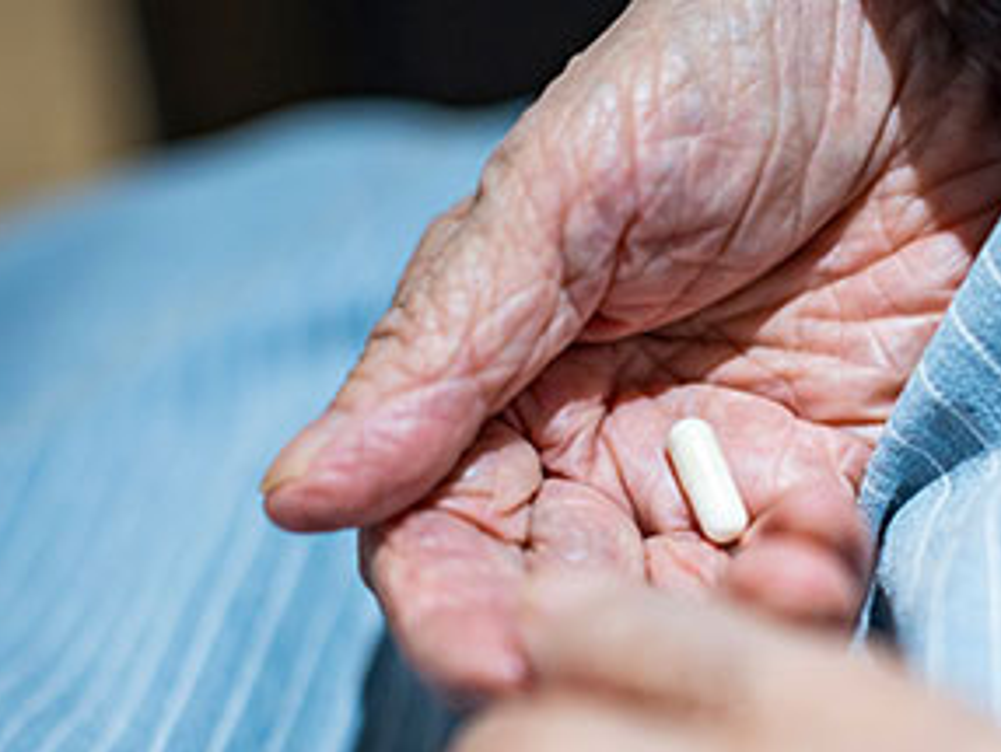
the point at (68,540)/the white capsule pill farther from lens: The point at (68,540).
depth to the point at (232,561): 376 millimetres.
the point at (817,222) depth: 353 millimetres.
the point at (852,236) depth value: 357 millimetres.
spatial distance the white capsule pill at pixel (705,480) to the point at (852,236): 51 millimetres.
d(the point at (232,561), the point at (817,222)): 107 millimetres.
